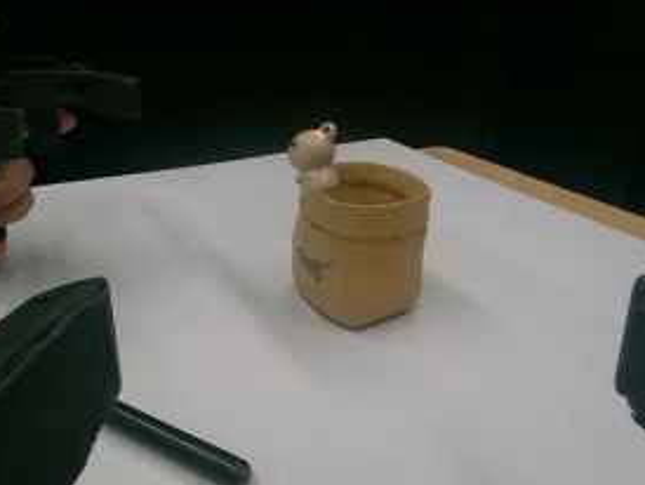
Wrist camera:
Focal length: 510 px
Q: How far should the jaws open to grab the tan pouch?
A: That'd be about 2.9 inches.
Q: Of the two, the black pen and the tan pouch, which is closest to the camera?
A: Pretty sure it's the black pen.
